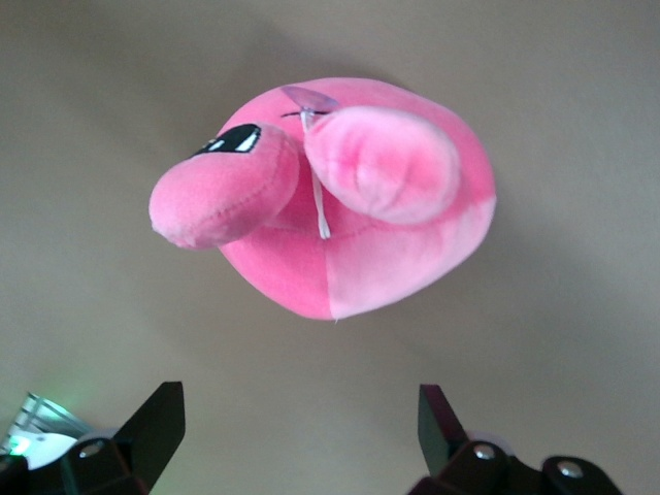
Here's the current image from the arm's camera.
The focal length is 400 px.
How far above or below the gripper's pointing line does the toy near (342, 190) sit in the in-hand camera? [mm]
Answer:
up 83 mm
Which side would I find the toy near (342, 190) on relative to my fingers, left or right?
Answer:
right
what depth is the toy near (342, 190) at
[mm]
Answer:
140 mm
